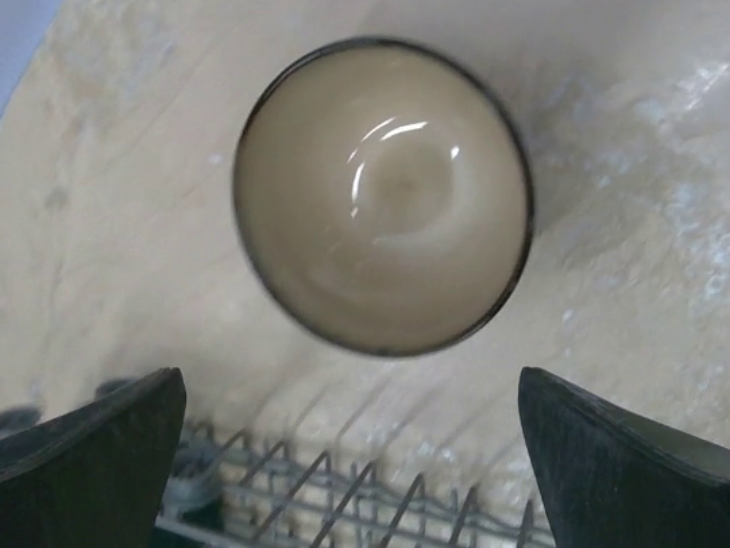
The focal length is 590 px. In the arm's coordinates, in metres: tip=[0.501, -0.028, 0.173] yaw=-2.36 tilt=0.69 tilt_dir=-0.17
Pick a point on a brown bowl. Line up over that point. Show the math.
Brown bowl: at (386, 201)
Spot straight below the gripper: (473, 267)
Offset right in the picture: about -0.051 m
Offset up in the picture: about 0.024 m
Picture right, in the arm's axes = (cos(yaw), sin(yaw)) = (cos(-2.36), sin(-2.36)) = (-0.710, -0.704)
Picture up, in the arm's axes = (-sin(yaw), cos(yaw)) = (0.704, -0.710)
Move = offset right * picture right + offset up * picture up = -0.051 * (-0.710, -0.704) + 0.024 * (0.704, -0.710) = (0.053, 0.019) m
Goal = tip + move = (0.501, -0.028) + (0.053, 0.019) = (0.554, -0.009) m
Distance to move = sqrt(0.053^2 + 0.019^2) = 0.056 m
Lined up to begin with (within 0.02 m)? 0.056 >= 0.02, so no
